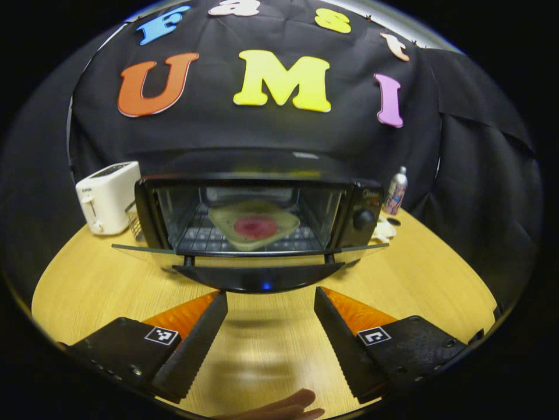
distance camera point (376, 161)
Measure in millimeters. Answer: 668 millimeters
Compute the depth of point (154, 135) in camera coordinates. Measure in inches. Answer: 18.2 inches
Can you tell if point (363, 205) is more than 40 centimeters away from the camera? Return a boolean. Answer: false
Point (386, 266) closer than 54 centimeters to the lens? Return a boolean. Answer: true
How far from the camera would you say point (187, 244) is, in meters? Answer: 0.271 meters
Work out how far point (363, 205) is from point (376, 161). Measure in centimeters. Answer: 57.4 centimeters
